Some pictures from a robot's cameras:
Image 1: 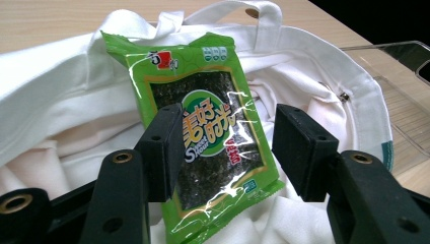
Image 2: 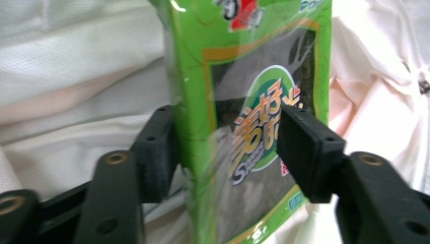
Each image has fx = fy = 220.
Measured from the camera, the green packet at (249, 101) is 3 in away.
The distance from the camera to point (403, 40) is 6 in.
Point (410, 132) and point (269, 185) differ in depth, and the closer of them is point (269, 185).
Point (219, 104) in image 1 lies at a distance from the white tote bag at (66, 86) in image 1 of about 4 in.
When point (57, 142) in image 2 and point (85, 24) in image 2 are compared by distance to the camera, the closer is point (85, 24) in image 2.
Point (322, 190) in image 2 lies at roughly 3 in from the camera.
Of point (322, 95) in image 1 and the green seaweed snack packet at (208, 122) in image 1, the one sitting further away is point (322, 95) in image 1.
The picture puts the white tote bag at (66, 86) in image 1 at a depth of 6 in.
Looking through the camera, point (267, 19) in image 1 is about 9 in away.
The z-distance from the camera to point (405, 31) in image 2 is 6 in.
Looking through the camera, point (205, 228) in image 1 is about 6 in away.
